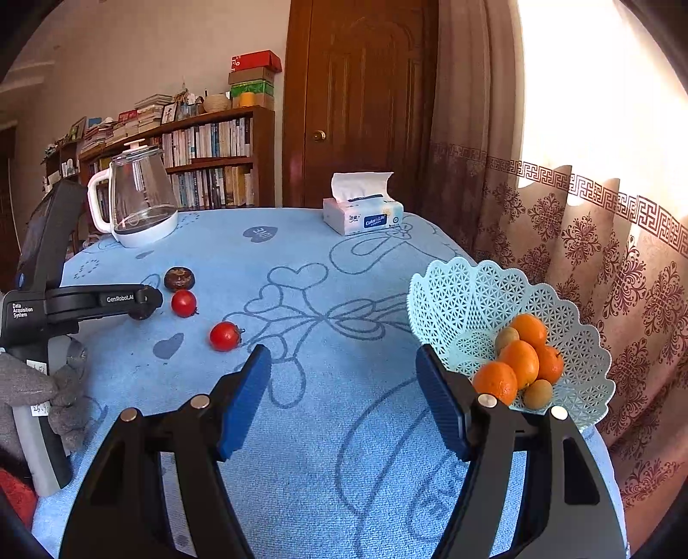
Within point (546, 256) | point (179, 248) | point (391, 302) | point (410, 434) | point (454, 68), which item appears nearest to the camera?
point (410, 434)

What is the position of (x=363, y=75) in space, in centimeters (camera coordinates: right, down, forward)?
(11.9, -109.3, 108.1)

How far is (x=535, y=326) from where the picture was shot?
8.14 inches

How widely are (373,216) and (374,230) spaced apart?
0.03 meters

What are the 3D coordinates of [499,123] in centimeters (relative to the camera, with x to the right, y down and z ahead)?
(61.2, -61.4, 75.2)

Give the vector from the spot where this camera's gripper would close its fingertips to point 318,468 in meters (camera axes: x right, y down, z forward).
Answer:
(-0.015, 0.080, 0.006)

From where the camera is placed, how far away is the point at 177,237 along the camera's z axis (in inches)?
16.74

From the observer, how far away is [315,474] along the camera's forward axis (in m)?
0.13

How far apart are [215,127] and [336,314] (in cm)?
135.5

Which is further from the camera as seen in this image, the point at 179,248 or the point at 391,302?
the point at 179,248

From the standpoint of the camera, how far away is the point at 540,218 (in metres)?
0.60

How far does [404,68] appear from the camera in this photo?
1.04 m

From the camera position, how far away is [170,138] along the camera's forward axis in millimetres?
1125

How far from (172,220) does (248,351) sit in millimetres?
393

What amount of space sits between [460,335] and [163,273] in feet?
1.27

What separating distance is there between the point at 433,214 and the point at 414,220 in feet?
2.13

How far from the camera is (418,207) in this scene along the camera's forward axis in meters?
1.28

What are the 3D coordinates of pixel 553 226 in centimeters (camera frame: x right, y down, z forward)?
(63.1, -16.4, 58.5)

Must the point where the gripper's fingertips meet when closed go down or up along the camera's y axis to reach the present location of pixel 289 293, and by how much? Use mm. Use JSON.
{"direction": "up", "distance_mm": 24}

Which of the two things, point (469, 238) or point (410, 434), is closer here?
point (410, 434)

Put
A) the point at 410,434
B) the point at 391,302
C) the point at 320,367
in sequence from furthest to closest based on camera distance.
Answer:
1. the point at 391,302
2. the point at 320,367
3. the point at 410,434

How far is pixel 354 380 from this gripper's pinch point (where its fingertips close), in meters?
0.08

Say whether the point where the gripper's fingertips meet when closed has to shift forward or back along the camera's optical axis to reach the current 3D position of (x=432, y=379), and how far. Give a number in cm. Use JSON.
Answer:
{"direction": "back", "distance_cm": 3.7}

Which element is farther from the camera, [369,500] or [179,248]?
[179,248]

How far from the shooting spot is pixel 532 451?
2.13 inches

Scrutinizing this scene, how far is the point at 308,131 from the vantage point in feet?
4.13

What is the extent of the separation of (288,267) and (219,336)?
15.5 centimetres
